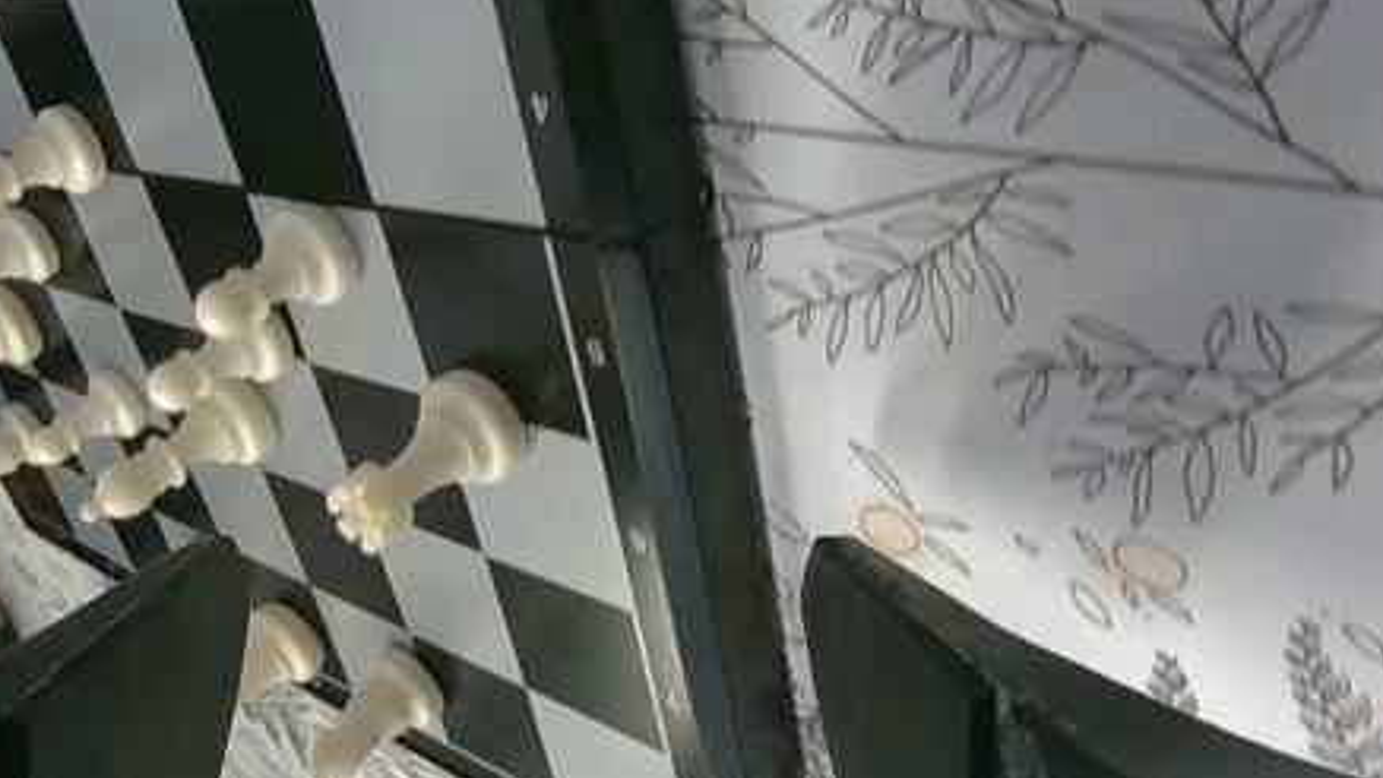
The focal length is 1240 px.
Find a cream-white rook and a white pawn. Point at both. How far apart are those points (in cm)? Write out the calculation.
Cream-white rook: pixel (1, 333), depth: about 28.9 cm
White pawn: pixel (311, 267), depth: about 18.4 cm
Difference in the image plane: about 9.1 cm
Depth difference = 28.9 - 18.4 = 10.5 cm
Distance = sqrt(difference in the image plane^2 + depth difference^2) = sqrt(9.1^2 + 10.5^2) = 13.9 cm
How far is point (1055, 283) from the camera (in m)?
0.13
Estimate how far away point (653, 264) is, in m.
0.15
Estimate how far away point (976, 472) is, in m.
0.15
